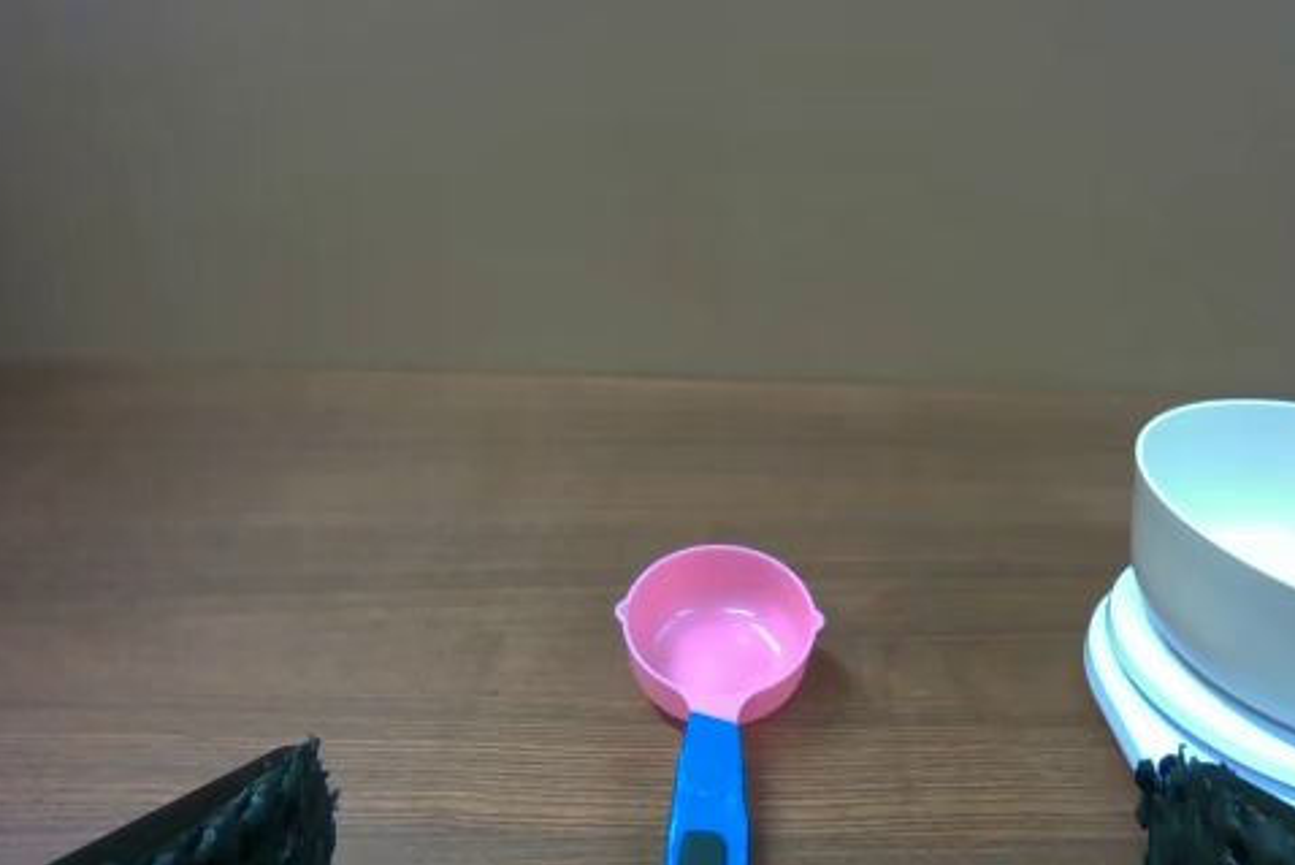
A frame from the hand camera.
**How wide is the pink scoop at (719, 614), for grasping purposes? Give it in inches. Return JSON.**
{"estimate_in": 3.0}

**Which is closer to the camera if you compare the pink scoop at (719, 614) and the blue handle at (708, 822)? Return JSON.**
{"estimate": "blue handle"}

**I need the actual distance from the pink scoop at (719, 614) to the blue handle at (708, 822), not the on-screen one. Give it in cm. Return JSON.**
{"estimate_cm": 10.9}

